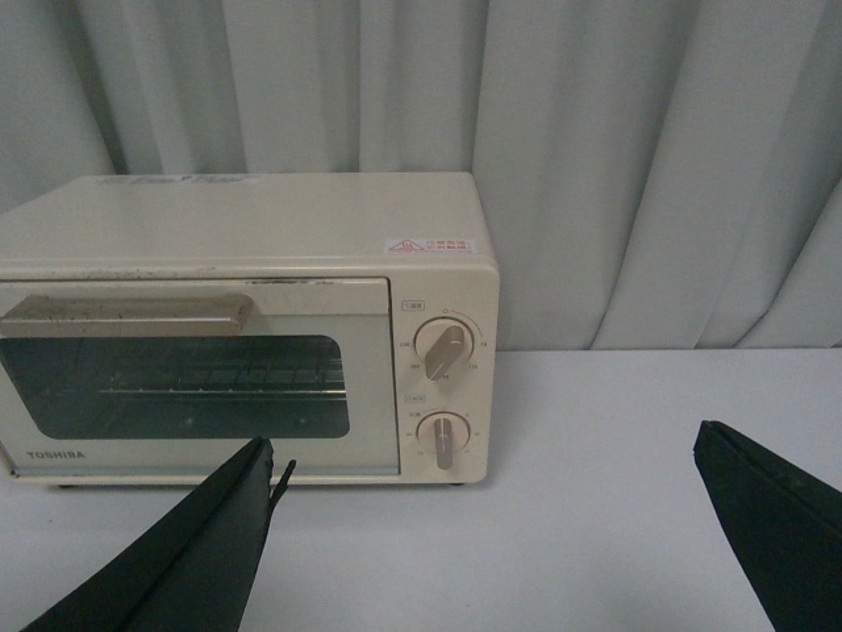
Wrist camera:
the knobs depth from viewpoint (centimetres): 30.7
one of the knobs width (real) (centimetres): 3.4
